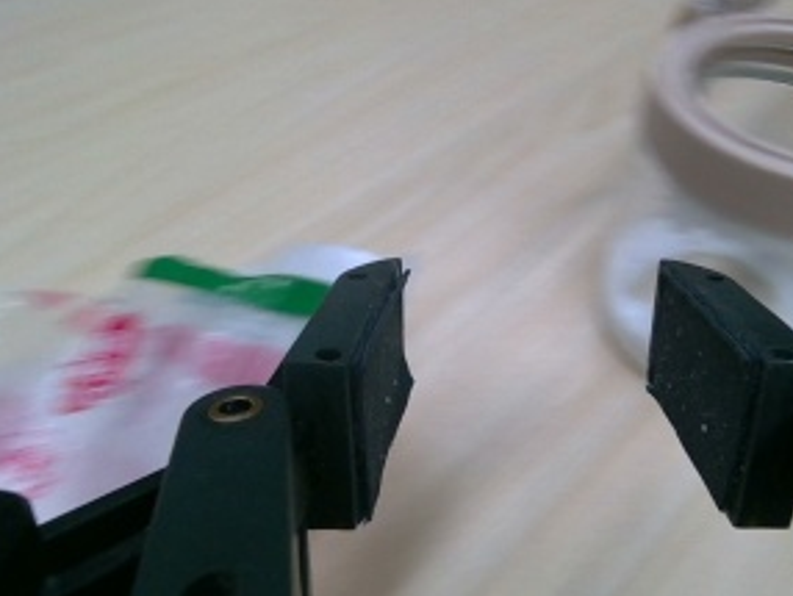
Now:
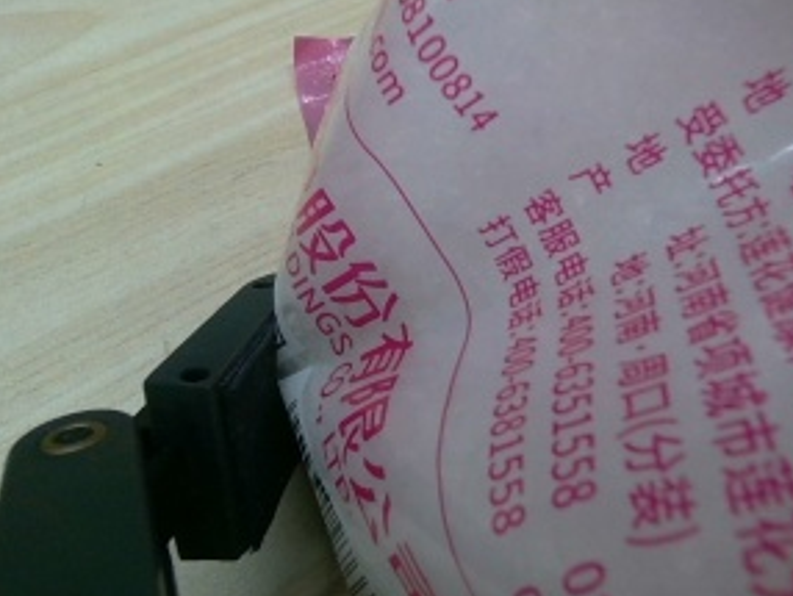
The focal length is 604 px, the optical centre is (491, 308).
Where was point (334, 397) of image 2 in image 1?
out of view
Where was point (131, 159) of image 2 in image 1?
hidden
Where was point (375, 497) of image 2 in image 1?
out of view
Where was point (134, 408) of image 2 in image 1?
on the gripper
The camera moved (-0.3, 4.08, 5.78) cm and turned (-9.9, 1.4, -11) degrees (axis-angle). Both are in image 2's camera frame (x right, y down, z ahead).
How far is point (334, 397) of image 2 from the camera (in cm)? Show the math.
In image 1: out of view, so can't triangulate
Depth by eye ~ 7.4 cm
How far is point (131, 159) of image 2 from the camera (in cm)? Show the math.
In image 1: hidden, so can't triangulate
Depth by eye ~ 12.2 cm
